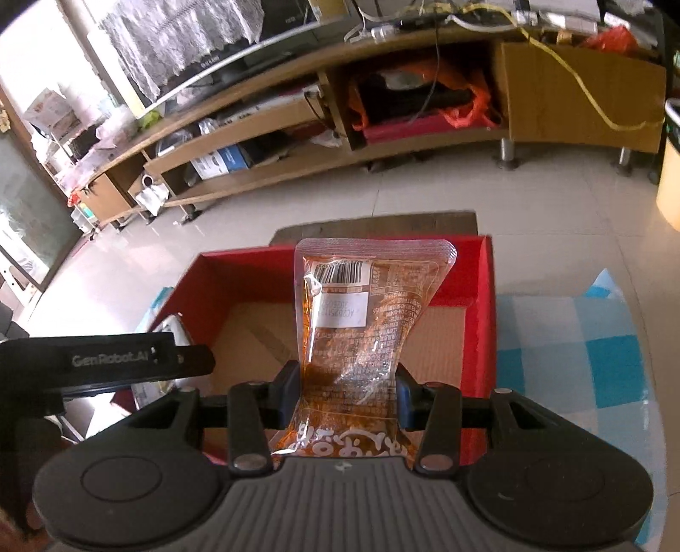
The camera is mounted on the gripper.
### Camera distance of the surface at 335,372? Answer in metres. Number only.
0.126

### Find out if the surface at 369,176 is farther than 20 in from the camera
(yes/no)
yes

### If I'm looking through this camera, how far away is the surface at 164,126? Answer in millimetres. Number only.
807

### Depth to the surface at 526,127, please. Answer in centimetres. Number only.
54.4

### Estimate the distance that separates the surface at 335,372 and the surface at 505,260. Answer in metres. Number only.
0.560

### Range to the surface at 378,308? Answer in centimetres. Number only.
13.4

